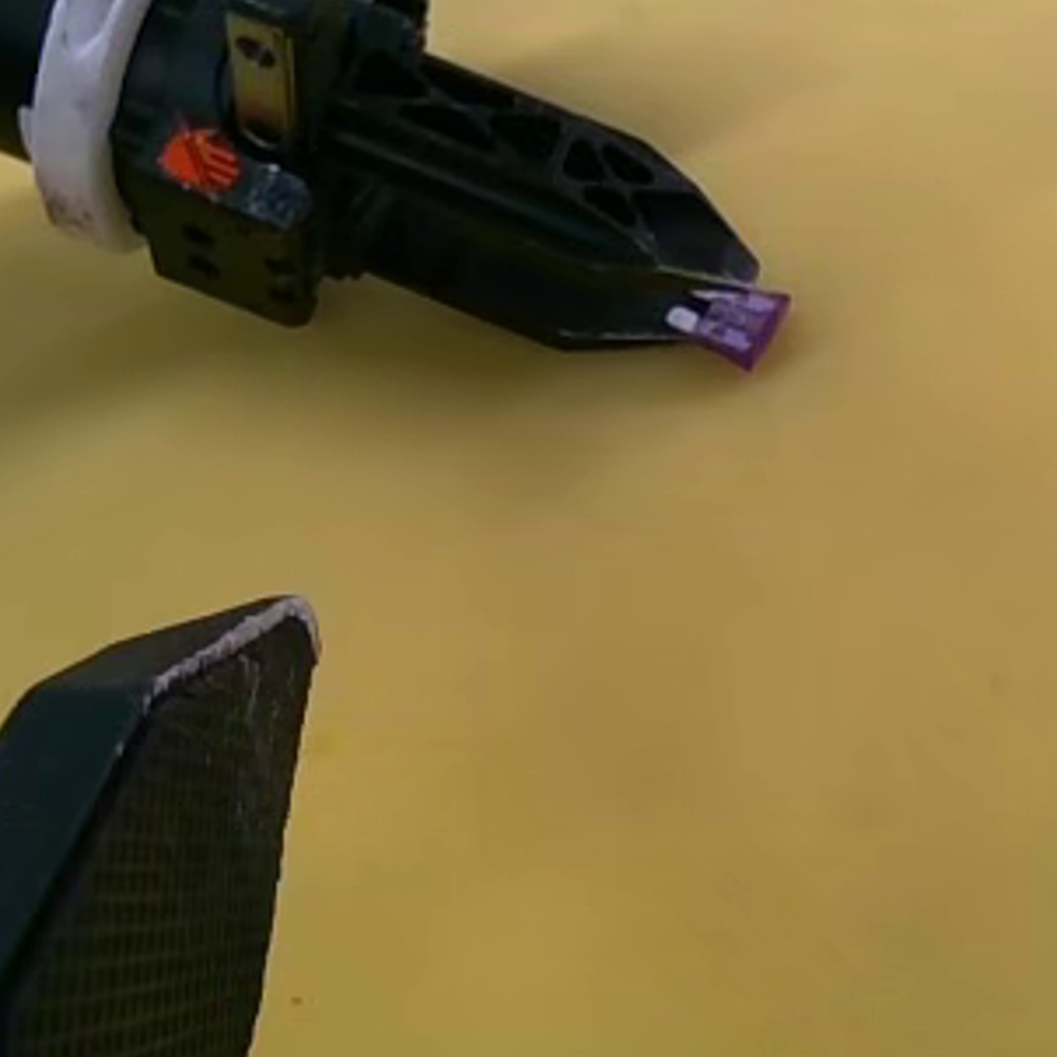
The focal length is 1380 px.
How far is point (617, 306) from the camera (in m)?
0.24
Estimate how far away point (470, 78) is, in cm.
23.1
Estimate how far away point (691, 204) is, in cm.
24.1
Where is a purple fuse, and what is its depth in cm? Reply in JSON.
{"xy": [729, 320], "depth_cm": 24.2}
